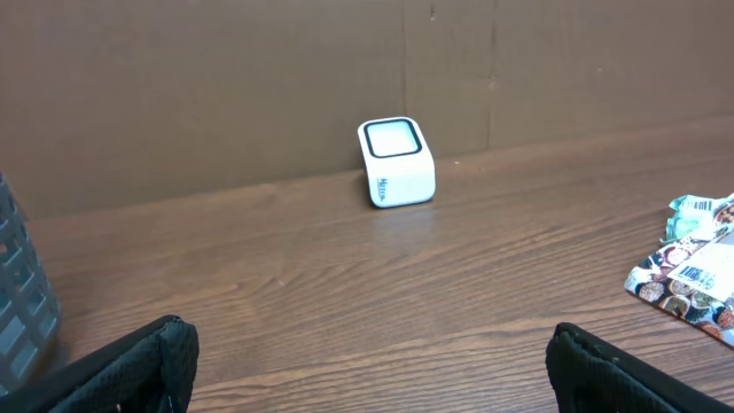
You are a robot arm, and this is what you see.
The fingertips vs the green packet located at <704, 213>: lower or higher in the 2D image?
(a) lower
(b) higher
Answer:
(a) lower
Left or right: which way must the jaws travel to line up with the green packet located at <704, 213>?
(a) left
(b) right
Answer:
(b) right
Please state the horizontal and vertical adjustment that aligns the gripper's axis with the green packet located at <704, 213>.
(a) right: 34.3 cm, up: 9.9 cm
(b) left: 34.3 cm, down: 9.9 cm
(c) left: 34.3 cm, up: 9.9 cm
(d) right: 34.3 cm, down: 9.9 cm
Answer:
(d) right: 34.3 cm, down: 9.9 cm
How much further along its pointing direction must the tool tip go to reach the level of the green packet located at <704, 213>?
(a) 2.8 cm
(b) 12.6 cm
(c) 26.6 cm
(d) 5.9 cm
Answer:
(c) 26.6 cm
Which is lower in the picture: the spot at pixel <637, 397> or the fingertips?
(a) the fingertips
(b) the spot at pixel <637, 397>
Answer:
(b) the spot at pixel <637, 397>
